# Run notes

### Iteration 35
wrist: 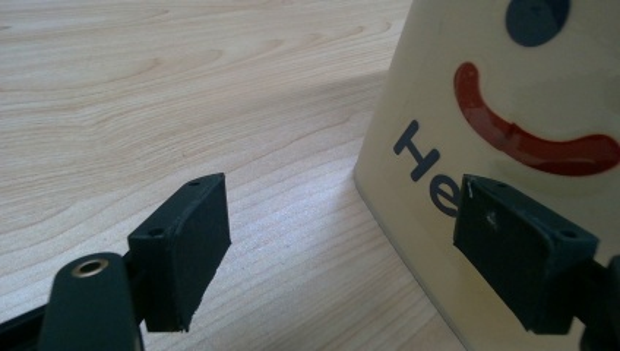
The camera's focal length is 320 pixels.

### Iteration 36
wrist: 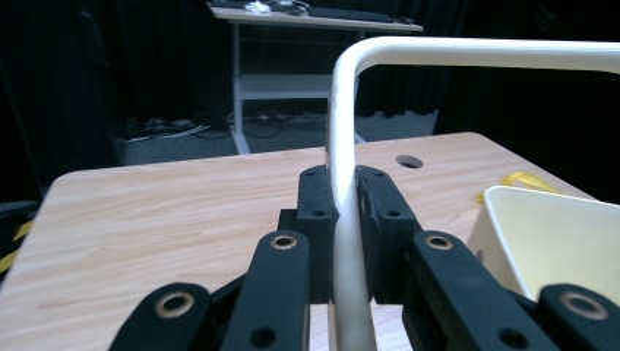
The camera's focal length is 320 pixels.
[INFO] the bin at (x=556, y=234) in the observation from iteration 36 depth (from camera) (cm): 26.7
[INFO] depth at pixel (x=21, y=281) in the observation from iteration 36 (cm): 30.1
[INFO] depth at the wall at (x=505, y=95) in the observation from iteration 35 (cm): 8.4
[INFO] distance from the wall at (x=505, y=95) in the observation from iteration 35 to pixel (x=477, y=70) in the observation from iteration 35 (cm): 1.1
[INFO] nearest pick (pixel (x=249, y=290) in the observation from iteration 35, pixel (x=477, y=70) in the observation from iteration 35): pixel (x=477, y=70) in the observation from iteration 35
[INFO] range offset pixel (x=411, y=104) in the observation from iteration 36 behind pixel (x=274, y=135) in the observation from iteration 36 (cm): 51.5
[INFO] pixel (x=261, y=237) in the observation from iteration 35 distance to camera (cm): 14.6
